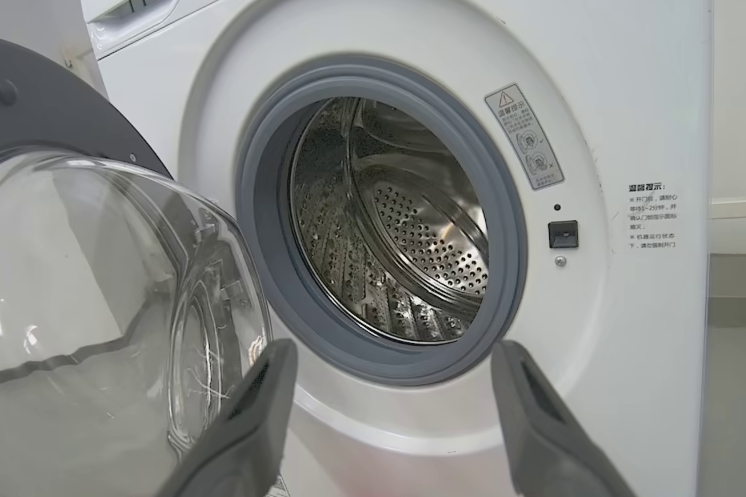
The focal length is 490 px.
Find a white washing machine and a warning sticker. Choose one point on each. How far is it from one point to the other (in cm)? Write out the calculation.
White washing machine: at (416, 81), depth ~ 38.9 cm
Warning sticker: at (505, 101), depth ~ 36.2 cm
Gap across the image ~ 6.9 cm
Depth gap = 38.9 - 36.2 = 2.7 cm
Distance = sqrt(gap across the image**2 + depth gap**2) = sqrt(6.9**2 + 2.7**2) = 7.4 cm
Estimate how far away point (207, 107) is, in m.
0.513
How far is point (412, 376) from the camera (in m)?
0.525
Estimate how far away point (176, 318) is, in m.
0.399
